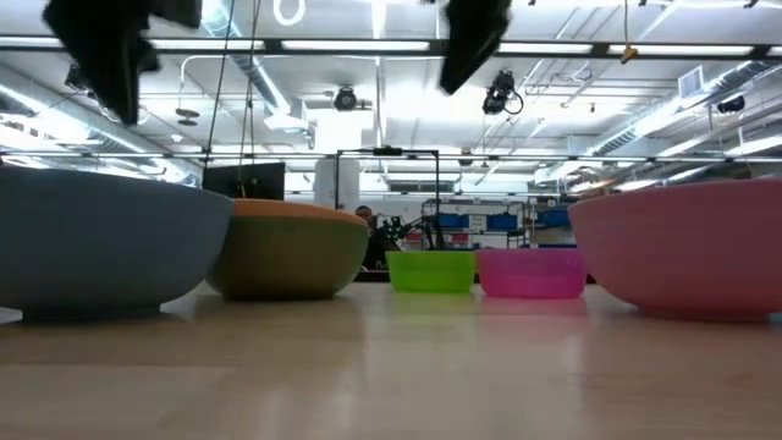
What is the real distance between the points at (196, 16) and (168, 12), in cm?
2.7
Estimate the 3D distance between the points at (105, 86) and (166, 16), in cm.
9.9
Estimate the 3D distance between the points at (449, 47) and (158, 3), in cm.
27.5
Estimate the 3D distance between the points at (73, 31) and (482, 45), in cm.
35.4
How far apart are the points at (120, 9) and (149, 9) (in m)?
0.065
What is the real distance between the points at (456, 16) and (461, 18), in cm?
0.6
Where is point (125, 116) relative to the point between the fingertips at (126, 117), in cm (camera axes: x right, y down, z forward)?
-0.8, -0.4, 1.1
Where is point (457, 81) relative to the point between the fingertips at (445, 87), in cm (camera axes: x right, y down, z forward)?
1.6, -1.1, 1.1
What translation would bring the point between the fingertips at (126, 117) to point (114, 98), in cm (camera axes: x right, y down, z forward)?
0.3, -1.1, -2.0
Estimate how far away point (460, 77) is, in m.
0.468
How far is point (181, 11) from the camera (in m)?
0.361
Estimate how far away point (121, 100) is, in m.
0.328
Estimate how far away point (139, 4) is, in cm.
35.5
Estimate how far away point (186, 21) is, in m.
0.378
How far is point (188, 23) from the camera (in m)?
0.382
